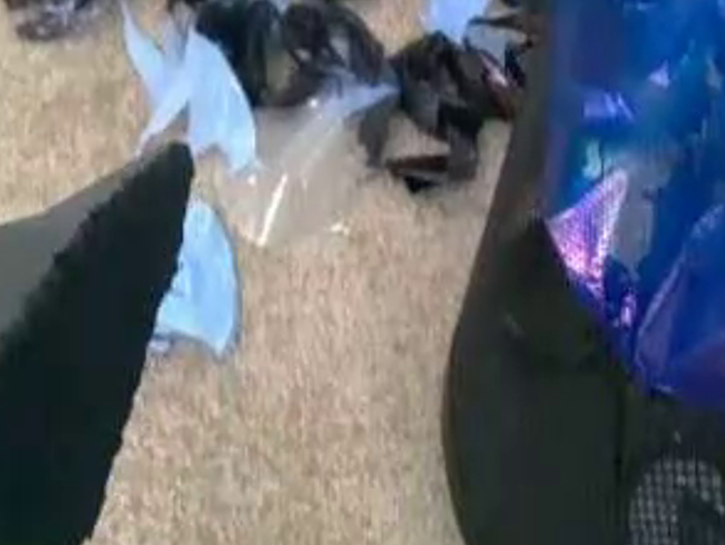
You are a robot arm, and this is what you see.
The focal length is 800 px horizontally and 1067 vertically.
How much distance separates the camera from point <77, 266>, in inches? 3.8 in.
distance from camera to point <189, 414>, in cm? 32.7 cm.
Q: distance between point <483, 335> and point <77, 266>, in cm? 21.7 cm.
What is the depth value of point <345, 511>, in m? 0.324 m.
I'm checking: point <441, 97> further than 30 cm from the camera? Yes.
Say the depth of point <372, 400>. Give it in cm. 34.7 cm.
